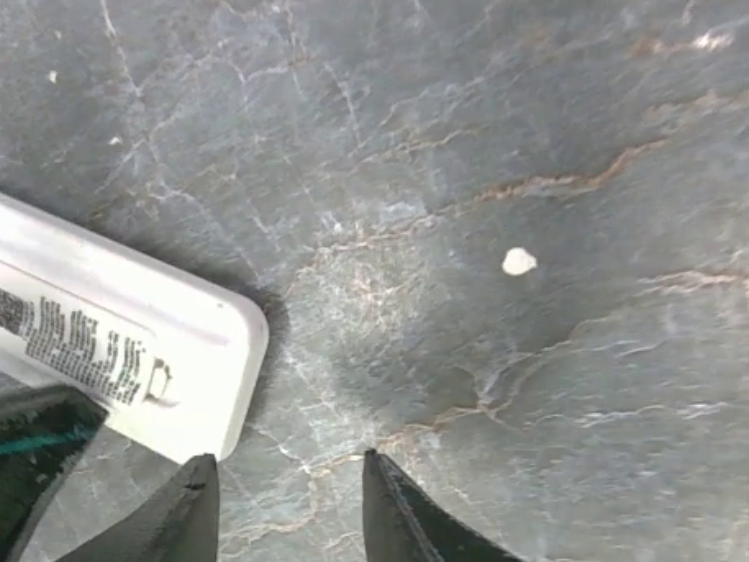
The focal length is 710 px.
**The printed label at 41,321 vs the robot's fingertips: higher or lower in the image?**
Higher

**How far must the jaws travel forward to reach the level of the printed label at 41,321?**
Approx. 55 millimeters

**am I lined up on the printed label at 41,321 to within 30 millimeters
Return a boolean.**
False

